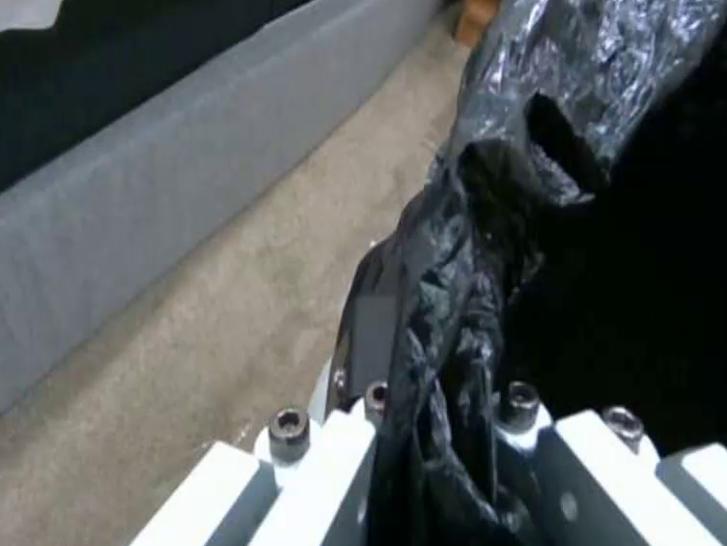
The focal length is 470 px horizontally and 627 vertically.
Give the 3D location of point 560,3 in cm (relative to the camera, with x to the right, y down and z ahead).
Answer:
(4.8, -4.9, 11.3)

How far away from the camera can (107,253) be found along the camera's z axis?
19.37 inches

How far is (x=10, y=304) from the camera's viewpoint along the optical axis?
417mm

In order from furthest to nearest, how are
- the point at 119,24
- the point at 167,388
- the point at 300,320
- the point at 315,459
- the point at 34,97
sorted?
the point at 300,320 > the point at 167,388 > the point at 119,24 > the point at 34,97 > the point at 315,459

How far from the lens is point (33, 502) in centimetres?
43.5

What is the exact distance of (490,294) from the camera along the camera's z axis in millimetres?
103

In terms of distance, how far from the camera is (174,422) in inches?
19.88

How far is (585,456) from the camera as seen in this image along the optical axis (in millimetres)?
78

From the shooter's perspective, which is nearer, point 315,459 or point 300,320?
point 315,459

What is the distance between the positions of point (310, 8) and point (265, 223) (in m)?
0.241

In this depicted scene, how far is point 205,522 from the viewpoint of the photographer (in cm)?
7.1

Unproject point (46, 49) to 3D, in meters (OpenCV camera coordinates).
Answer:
(-0.242, -0.128, 0.367)

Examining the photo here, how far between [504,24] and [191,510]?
105 millimetres

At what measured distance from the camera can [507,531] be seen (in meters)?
0.086

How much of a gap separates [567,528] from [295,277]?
582mm

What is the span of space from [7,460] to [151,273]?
0.646ft

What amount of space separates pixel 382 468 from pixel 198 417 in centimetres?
46.8

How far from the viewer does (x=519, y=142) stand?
0.343ft

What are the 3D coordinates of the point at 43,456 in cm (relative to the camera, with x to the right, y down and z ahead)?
(-30.9, 13.3, 45.8)

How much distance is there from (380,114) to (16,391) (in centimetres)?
66.6

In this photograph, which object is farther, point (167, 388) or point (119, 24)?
point (167, 388)

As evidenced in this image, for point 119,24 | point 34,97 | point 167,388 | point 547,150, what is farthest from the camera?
point 167,388

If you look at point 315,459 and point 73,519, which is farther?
point 73,519
